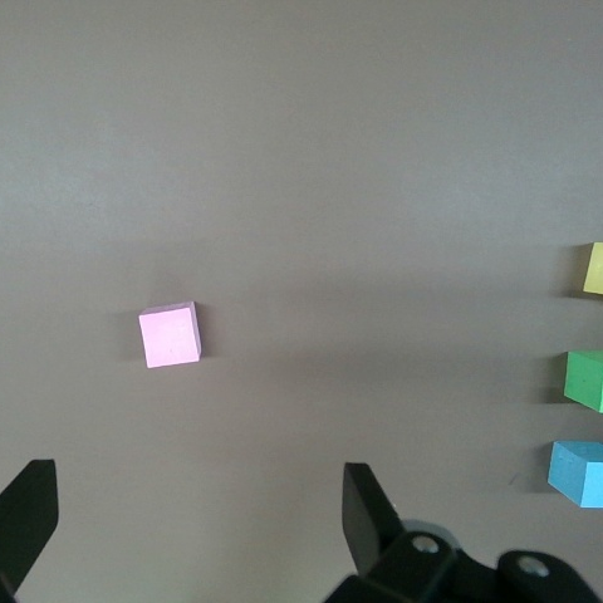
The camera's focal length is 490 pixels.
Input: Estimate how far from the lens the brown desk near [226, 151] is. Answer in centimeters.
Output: 57.9 centimeters
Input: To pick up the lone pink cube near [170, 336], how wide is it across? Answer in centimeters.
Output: 6.4 centimeters
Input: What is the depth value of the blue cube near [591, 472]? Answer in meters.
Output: 0.580 meters
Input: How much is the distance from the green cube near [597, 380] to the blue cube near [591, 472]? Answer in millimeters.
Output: 115 millimeters
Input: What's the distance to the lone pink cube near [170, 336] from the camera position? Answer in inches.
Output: 21.7 inches
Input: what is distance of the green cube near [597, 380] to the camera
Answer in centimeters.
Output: 56.6 centimeters
